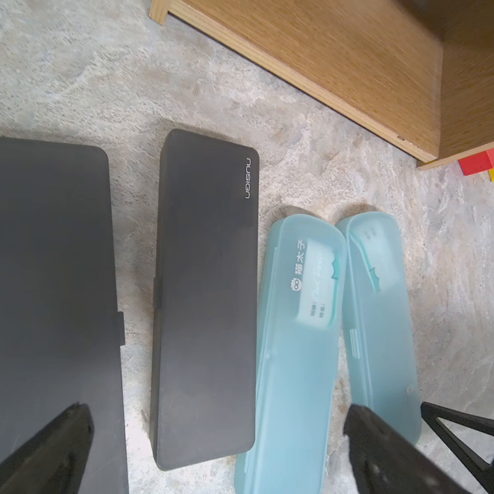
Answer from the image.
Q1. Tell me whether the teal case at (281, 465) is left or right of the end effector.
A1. right

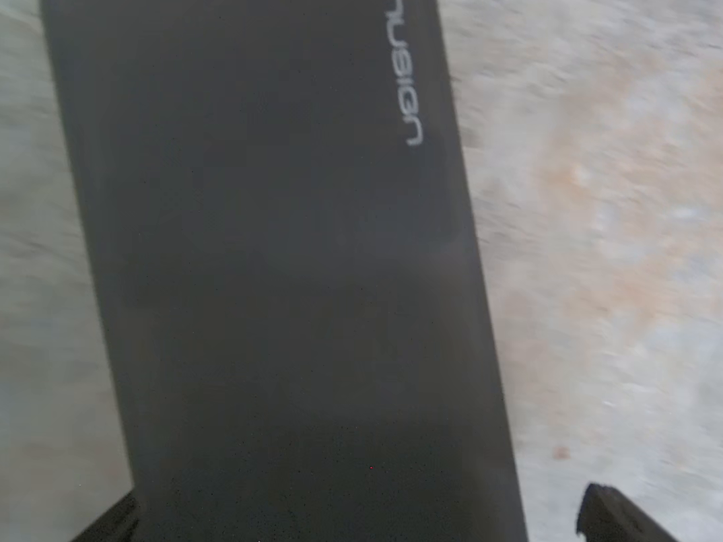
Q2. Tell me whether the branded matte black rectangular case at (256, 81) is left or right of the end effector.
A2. left

